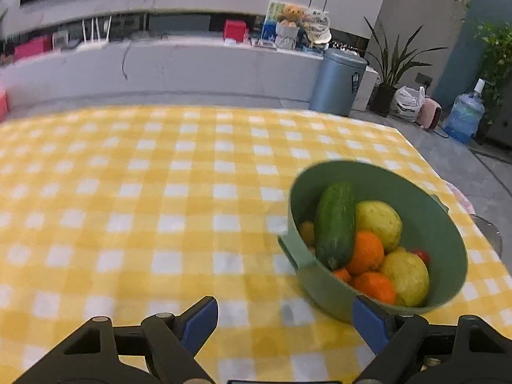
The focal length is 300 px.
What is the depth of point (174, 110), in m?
0.48
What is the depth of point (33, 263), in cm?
21.9
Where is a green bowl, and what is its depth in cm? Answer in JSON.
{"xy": [430, 230], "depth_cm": 32.2}
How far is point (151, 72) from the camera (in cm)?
134.4
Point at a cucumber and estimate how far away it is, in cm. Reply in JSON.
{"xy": [334, 225], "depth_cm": 23.3}
